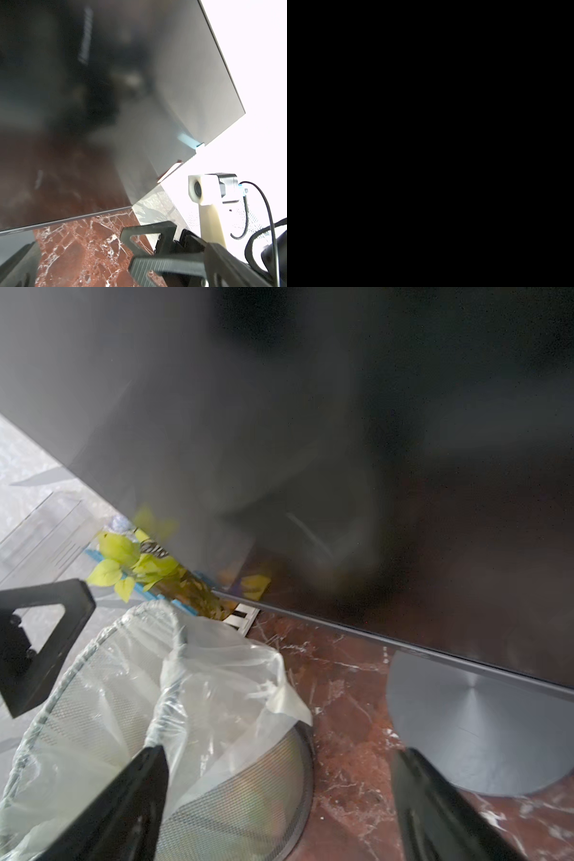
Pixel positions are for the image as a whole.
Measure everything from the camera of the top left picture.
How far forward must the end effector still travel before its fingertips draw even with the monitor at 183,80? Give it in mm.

137 mm

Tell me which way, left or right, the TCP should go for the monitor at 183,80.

right

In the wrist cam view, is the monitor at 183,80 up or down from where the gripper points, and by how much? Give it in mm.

up: 70 mm

